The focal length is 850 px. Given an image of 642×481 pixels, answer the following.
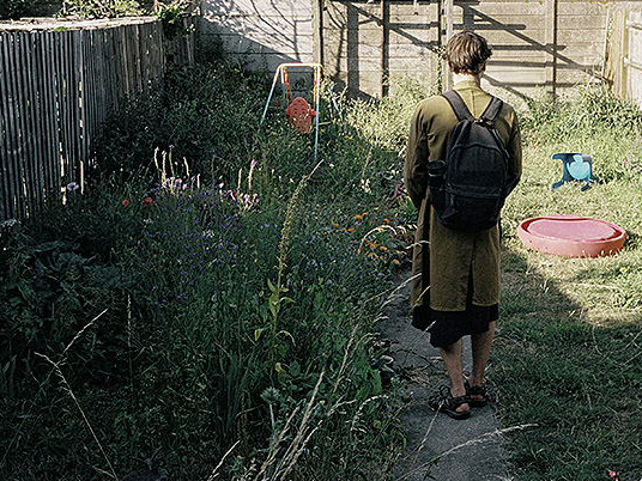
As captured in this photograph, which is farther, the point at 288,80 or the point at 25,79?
the point at 288,80

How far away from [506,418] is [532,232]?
353 cm

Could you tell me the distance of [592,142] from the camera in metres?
11.3

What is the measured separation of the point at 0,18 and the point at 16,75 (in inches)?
344

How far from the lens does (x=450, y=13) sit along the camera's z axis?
12448mm

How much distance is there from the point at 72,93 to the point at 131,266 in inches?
110

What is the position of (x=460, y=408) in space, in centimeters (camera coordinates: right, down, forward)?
(75, 90, 455)

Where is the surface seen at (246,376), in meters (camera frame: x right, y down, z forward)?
(-0.31, 0.57, 3.66)

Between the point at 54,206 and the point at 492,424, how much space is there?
322 cm

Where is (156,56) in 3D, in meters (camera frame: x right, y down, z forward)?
(-2.08, -2.33, 10.90)

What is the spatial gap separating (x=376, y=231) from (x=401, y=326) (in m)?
0.94

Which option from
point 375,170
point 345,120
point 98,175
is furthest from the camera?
point 345,120

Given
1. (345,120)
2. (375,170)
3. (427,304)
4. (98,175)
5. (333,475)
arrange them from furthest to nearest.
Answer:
(345,120), (375,170), (98,175), (427,304), (333,475)

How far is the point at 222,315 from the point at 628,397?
233cm

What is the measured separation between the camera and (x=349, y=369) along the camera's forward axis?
381 cm

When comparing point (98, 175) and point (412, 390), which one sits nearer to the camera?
point (412, 390)

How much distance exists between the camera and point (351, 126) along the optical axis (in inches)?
442

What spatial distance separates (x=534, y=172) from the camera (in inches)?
417

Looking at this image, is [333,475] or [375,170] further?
[375,170]

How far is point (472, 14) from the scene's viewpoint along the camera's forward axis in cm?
1334

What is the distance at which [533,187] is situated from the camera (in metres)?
9.84

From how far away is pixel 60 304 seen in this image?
3937 mm

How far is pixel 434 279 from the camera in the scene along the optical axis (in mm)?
4484
